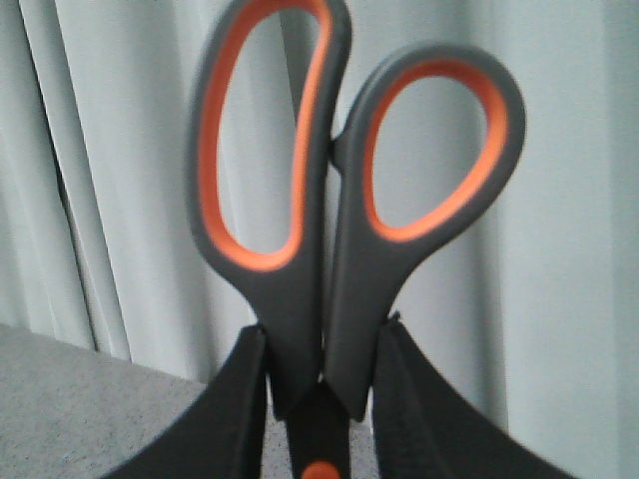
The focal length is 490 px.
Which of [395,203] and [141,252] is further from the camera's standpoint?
[141,252]

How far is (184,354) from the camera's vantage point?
538 mm

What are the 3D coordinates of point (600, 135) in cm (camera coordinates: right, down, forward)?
(15.8, -5.4, 28.1)

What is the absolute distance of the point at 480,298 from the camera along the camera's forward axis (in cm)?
38.4

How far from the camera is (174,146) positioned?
1.639 feet

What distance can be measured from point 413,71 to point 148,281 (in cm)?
48.1

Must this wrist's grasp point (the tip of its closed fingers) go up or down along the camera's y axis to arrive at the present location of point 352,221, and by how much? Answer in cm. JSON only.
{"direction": "up", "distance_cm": 3.4}

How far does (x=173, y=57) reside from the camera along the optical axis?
1.541ft

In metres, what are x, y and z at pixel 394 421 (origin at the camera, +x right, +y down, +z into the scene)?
(0.012, 0.033, 0.085)

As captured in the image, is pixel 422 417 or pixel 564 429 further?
pixel 564 429

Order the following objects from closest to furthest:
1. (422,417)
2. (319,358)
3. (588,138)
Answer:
(422,417) → (319,358) → (588,138)

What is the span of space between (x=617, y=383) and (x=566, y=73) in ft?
0.645

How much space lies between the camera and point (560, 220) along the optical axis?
0.311 metres

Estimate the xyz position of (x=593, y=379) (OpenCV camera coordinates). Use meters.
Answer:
(0.177, 0.098, 0.322)

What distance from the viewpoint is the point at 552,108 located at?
29.6cm

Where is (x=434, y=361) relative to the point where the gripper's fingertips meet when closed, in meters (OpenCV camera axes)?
(0.089, 0.074, 0.276)

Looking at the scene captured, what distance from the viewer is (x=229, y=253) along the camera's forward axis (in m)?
0.106

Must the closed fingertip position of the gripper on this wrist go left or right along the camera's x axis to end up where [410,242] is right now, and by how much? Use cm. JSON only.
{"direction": "right", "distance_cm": 1.9}

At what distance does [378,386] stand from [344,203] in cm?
3.9

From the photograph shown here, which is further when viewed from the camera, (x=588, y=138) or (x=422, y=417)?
(x=588, y=138)

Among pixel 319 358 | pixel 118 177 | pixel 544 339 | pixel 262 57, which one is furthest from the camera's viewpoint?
pixel 118 177

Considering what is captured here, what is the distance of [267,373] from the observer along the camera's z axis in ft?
0.318

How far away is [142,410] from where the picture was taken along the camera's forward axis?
0.484 meters

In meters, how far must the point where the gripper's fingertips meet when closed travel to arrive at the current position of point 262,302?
0.023

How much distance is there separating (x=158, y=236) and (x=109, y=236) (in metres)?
0.067

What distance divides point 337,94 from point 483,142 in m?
0.280

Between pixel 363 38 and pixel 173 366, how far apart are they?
405 millimetres
